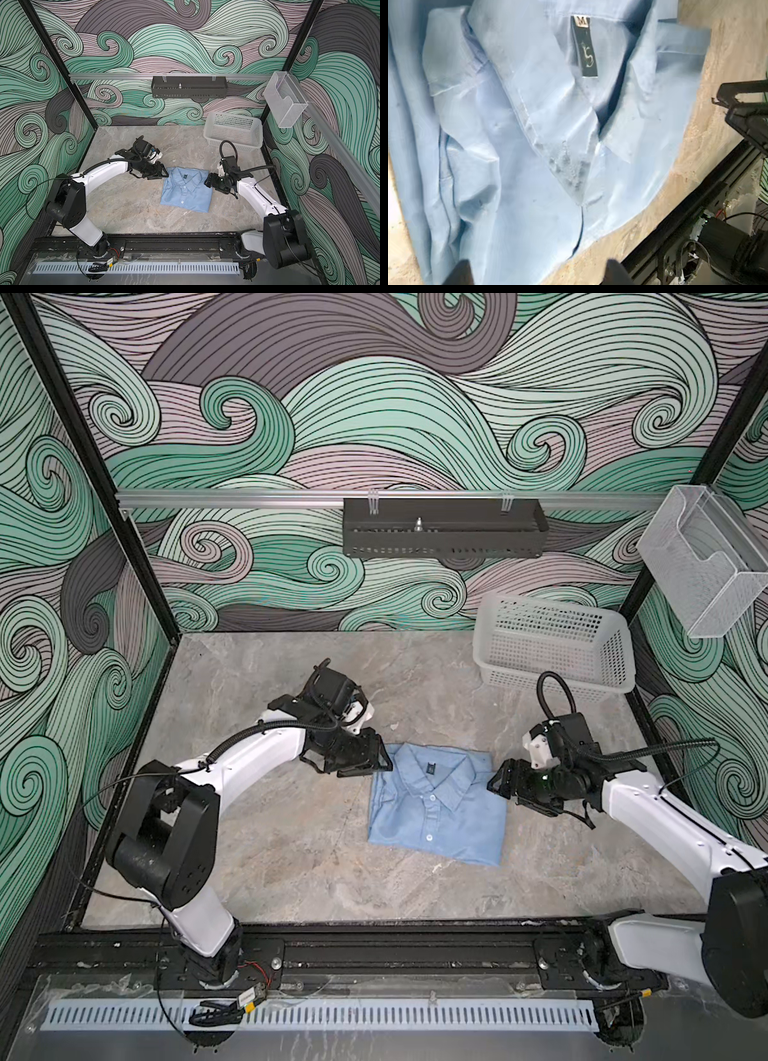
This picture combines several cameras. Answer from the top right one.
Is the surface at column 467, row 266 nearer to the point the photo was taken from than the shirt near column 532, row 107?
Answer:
yes
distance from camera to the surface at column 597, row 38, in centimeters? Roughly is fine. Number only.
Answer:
19
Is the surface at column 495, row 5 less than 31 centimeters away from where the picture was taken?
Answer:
yes
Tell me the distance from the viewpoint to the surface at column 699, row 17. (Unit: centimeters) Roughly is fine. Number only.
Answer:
36
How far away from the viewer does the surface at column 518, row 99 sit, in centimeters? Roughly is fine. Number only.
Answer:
15
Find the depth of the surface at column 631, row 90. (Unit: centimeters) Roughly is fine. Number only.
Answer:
22
